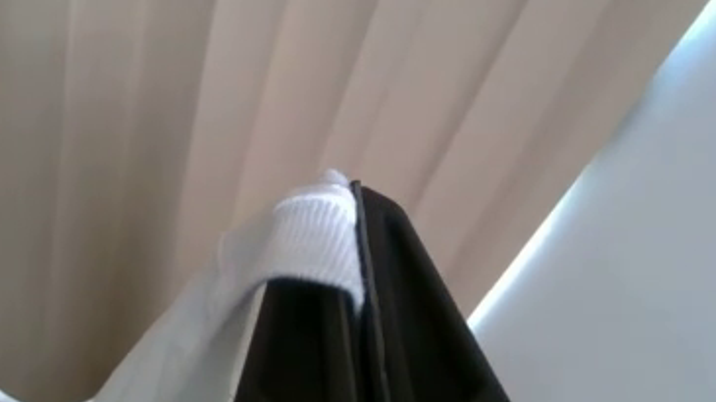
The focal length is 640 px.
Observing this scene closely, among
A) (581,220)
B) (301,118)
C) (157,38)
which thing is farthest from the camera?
(581,220)

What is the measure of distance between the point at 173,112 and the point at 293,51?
0.584ft

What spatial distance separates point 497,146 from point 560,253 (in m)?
0.229

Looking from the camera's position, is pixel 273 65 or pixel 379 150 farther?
pixel 379 150

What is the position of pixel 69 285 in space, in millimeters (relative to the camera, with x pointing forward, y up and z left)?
(1021, -141, 480)

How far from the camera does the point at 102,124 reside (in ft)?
2.729

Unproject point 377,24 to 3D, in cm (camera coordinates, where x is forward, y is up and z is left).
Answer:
(80.5, 21.6, -2.3)

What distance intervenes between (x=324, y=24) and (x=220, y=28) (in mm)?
126

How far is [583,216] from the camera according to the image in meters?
1.044

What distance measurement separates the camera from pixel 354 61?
83.5cm

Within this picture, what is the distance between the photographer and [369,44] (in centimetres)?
82.1

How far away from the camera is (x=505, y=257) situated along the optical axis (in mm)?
1164

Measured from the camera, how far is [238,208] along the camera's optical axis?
0.968 m

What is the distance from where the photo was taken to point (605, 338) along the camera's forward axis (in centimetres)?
96.8

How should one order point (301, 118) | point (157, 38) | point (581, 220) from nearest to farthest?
point (157, 38), point (301, 118), point (581, 220)

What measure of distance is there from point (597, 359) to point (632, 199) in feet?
0.795

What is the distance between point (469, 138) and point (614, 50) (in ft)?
0.719

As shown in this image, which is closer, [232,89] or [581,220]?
[232,89]

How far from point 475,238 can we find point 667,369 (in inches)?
14.60

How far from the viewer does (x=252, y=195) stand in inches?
37.70

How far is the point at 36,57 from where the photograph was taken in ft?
2.446

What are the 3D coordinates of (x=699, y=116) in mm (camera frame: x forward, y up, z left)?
(869, 107, -436)
